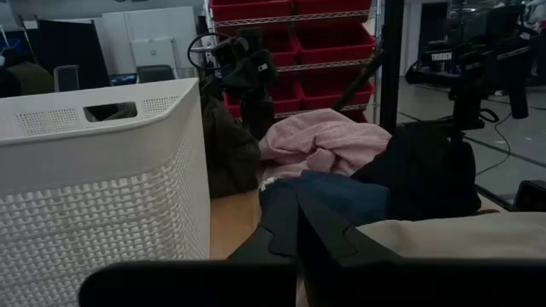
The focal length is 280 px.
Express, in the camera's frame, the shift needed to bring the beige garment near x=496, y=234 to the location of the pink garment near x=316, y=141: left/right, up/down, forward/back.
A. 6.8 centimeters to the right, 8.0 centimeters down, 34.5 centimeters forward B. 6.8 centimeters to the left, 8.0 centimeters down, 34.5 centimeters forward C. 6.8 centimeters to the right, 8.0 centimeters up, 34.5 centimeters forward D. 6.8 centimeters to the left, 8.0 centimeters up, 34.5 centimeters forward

D. 6.8 centimeters to the left, 8.0 centimeters up, 34.5 centimeters forward

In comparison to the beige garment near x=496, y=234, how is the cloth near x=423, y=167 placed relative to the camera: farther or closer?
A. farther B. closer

A. farther

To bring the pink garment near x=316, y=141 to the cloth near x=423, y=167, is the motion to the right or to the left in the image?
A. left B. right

B. right

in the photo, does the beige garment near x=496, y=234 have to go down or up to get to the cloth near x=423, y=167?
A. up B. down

A. up

